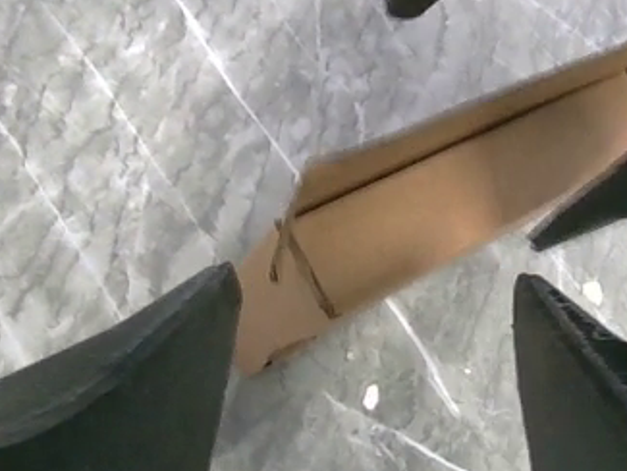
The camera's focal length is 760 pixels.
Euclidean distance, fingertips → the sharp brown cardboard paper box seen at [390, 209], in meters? about 0.041 meters
